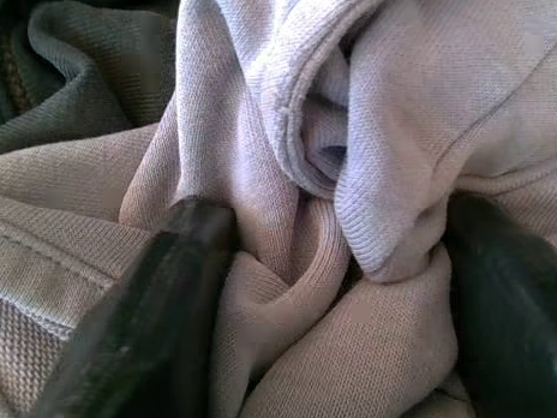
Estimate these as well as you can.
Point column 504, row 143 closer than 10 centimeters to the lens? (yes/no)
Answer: Yes.
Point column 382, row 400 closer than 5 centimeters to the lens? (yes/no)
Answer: No.
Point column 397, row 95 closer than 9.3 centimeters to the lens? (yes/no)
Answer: Yes.
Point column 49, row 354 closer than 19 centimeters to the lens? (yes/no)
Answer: Yes.
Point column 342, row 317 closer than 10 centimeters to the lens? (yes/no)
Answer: Yes.
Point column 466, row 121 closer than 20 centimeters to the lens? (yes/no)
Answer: Yes.
